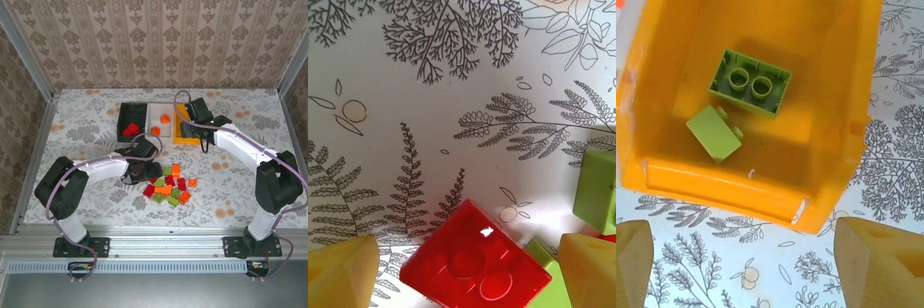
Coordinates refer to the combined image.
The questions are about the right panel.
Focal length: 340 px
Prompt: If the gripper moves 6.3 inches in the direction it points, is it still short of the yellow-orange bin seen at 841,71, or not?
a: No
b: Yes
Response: a

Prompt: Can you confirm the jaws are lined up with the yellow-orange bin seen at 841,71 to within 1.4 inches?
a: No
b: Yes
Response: a

